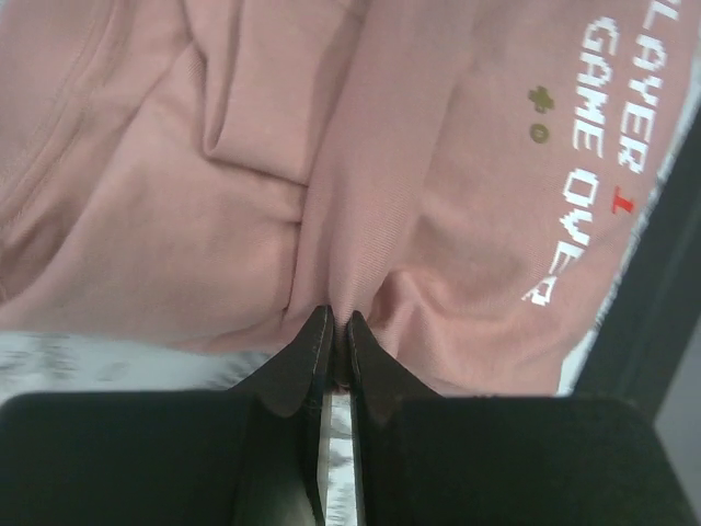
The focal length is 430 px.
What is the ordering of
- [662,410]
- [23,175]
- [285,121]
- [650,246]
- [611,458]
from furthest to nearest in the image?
[662,410] → [650,246] → [285,121] → [23,175] → [611,458]

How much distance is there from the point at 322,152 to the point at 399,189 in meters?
0.028

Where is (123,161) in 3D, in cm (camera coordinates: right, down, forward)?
(-6.4, -3.1, 12.5)

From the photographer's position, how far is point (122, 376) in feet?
0.482

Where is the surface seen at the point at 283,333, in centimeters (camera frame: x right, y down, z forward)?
(-2.1, 2.4, 15.6)

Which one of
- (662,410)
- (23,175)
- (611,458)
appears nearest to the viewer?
(611,458)

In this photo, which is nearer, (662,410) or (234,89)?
(234,89)

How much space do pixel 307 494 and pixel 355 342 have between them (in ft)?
0.118

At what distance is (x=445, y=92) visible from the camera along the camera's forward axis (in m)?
0.146

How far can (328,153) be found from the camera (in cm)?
14.4

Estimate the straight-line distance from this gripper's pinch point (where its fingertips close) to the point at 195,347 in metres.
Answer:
0.052

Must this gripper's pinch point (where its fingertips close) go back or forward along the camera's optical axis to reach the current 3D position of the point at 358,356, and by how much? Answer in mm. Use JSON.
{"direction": "back", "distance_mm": 53}

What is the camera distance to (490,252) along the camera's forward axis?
0.476ft

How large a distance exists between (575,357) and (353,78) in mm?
227

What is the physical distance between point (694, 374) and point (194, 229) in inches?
16.42

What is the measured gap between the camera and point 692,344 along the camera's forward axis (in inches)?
13.47

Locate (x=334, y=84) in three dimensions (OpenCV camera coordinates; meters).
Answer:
(-0.003, -0.063, 0.148)

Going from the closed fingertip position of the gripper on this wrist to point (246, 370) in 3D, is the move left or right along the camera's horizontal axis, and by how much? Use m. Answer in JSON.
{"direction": "left", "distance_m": 0.036}

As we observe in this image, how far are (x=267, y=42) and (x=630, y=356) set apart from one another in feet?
1.021

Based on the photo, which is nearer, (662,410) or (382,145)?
(382,145)

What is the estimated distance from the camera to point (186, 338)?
0.148 m

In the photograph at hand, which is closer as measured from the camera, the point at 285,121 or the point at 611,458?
the point at 611,458

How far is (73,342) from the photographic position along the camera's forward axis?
0.454ft

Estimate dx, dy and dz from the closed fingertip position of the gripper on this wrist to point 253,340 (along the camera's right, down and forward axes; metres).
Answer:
(-0.031, 0.009, 0.008)

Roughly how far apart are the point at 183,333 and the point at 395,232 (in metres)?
0.080

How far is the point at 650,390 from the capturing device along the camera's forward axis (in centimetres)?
32.3

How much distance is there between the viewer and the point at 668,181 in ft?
0.935
